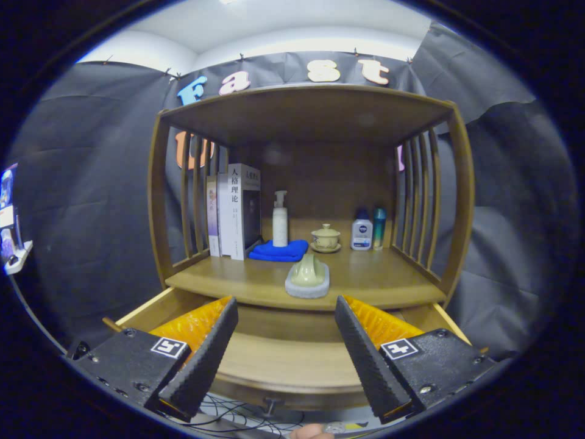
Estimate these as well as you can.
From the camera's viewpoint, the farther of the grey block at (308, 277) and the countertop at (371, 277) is the countertop.
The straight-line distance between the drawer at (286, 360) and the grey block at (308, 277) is 7.1 inches.
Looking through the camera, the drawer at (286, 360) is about 9.9 inches away.
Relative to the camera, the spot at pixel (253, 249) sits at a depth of 19.5 inches.
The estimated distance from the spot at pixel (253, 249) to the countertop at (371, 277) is 11.7 inches.
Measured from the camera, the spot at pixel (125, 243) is 30.8 inches away.
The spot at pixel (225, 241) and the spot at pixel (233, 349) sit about 12.0 inches from each other.
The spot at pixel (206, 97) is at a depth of 35.3 inches.
